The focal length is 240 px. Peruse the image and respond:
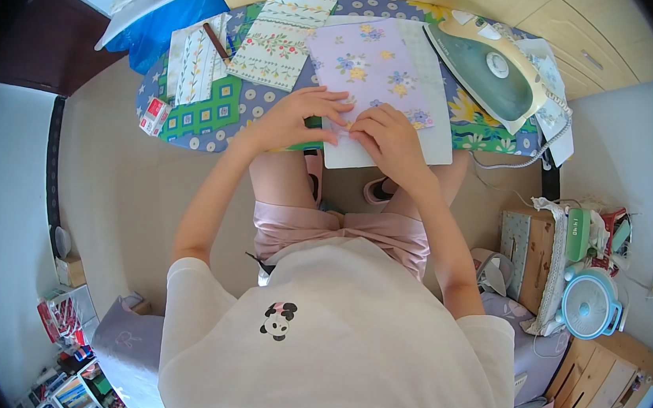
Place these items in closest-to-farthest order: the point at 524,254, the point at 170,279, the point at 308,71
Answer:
the point at 170,279, the point at 308,71, the point at 524,254

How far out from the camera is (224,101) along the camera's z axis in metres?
0.336

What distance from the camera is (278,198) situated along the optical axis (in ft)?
1.582

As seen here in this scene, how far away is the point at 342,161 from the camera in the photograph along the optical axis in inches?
13.91

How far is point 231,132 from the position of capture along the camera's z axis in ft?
1.115

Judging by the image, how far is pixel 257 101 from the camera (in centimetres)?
33.9

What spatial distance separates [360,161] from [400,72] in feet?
0.526

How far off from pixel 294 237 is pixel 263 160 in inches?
6.63

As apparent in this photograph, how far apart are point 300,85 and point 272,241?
0.318 meters

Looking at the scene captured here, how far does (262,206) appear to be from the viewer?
19.15 inches

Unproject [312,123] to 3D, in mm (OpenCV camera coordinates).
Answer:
(-21, -118, 341)

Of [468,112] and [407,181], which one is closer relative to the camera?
[407,181]

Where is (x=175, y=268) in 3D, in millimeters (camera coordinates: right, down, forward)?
(-210, 86, 280)

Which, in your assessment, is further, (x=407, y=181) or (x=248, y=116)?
(x=248, y=116)

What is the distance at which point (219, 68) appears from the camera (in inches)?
12.84

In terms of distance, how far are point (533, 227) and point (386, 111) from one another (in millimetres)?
746

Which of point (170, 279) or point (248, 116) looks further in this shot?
point (248, 116)

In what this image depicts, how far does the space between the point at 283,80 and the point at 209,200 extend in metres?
0.210

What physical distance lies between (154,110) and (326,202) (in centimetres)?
60.8

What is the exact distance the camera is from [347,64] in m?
0.333

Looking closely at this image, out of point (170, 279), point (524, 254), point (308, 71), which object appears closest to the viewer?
point (170, 279)

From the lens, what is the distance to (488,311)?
2.180 ft

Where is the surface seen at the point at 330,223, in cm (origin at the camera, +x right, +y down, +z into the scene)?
(1.1, 4.6, 59.2)
